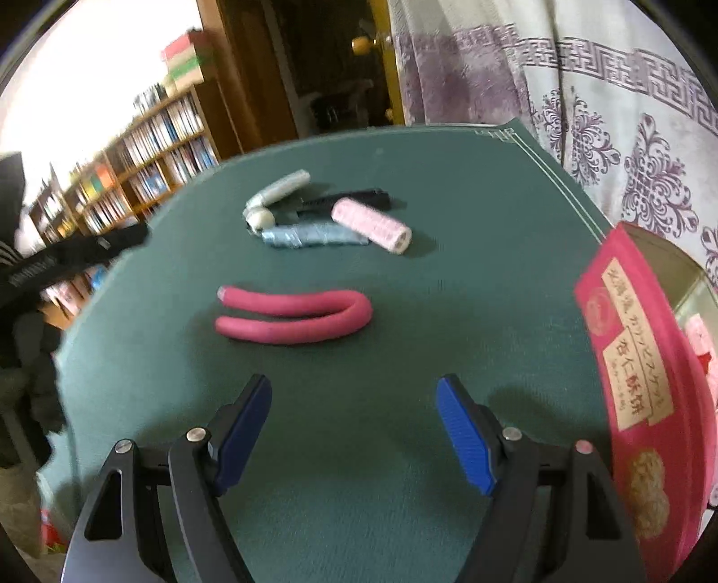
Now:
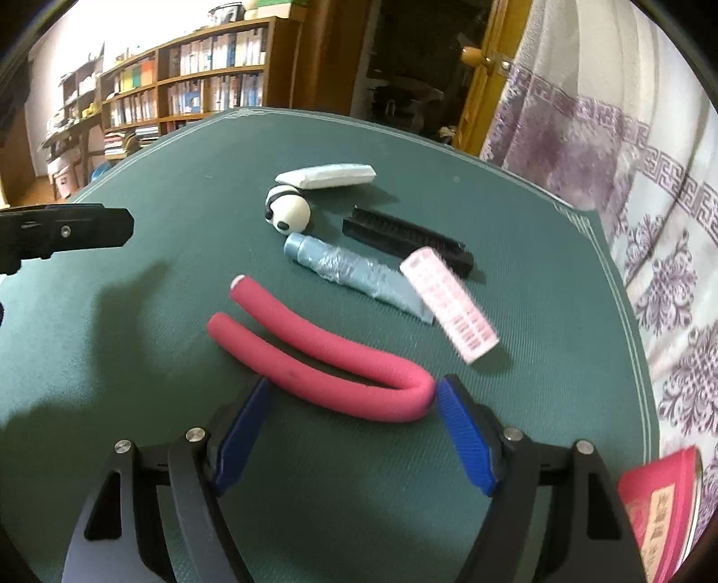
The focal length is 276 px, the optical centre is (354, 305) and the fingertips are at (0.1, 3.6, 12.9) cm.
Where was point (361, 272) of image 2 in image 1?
[313, 233]
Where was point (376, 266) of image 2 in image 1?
[320, 225]
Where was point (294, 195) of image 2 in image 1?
[260, 209]
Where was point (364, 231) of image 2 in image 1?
[310, 211]
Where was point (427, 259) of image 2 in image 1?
[348, 206]
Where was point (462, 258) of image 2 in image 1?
[377, 197]
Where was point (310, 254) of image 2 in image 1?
[280, 237]
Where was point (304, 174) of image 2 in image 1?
[260, 195]
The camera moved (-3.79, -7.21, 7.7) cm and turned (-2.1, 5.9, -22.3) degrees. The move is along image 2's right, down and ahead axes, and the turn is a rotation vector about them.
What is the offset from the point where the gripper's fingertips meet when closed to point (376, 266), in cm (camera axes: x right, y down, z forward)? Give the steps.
Match in image 1: (320, 225)
Lens distortion: small
Corrected for the turn = (320, 225) rotated by (2.1, -5.9, 22.3) degrees = (327, 200)
Parallax in y = 200 - 266 = -66 px
Pixels from centre = 200 - 305 = -105 px
Depth = (focal length * move down - pixels from centre * move ahead) / parallax = (276 * (-7.21) - (-105) * 7.7) / (-66) = (-1989.96 - (-808.5)) / (-66) = -1181.46 / (-66) = 17.9 cm
Right of the camera = (x - centre x) * depth / focal length = (376 - 354) * 17.9 / 276 = 1.4 cm
Down from the camera = (y - centre y) * depth / focal length = (266 - 305) * 17.9 / 276 = -2.5 cm
From the fingertips = (right, down, depth) - fingertips = (1.4, -2.5, 17.9) - (0.1, 3.6, 12.9) = (1.3, -6.1, 5.0) cm
Between the fingers? no
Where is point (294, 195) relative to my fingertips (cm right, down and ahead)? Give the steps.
Match in image 1: (260, 209)
Lens distortion: too large to triangulate
Estimated depth ≈ 19.3 cm
Right of the camera ≈ -4.5 cm
Down from the camera ≈ -8.3 cm
From the fingertips = (right, down, depth) - fingertips = (-4.5, -8.3, 19.3) - (0.1, 3.6, 12.9) = (-4.6, -11.9, 6.4) cm
Between the fingers? no
